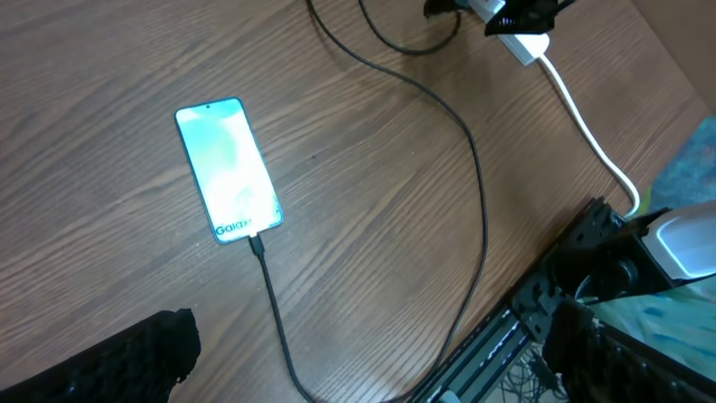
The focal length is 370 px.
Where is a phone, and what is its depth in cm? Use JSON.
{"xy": [227, 168], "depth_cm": 40.2}
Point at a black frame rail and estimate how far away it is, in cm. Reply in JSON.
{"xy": [526, 325], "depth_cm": 45.7}
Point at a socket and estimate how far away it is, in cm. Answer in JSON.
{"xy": [524, 47], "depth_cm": 56.5}
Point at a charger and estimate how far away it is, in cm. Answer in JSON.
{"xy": [278, 325], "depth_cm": 38.9}
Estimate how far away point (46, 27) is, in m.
0.383
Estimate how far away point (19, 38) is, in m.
0.373
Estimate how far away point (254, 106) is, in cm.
43.5
